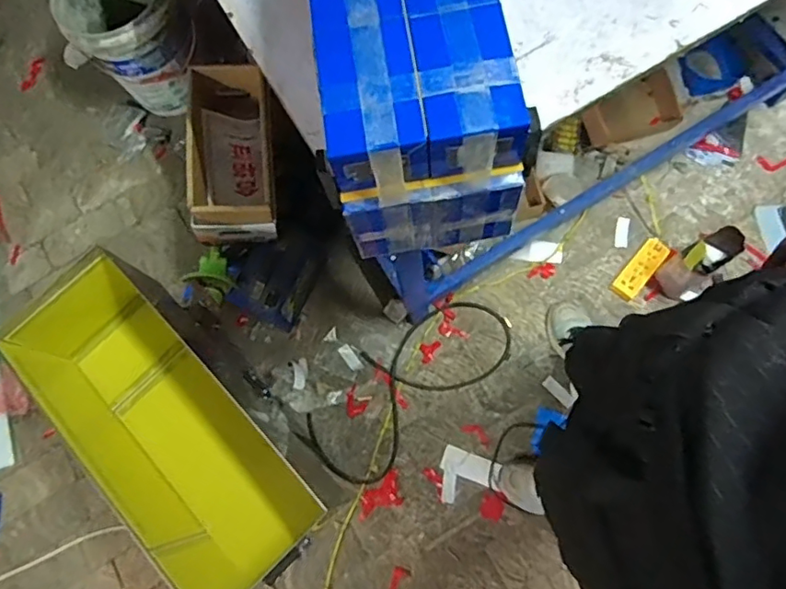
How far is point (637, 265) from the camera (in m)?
1.425
